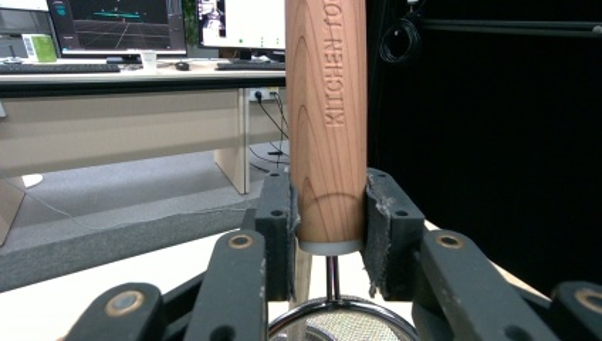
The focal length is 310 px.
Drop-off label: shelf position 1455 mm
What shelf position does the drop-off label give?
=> 1455 mm
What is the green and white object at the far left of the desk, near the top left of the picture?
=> A small green and white box or packet
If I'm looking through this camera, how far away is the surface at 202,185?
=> 2038 mm
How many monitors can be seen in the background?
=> There are two monitors.
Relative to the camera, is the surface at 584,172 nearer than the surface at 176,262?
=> Nope
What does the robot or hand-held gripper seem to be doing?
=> Holding a kitchen utensil
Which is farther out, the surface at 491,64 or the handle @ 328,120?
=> The surface at 491,64
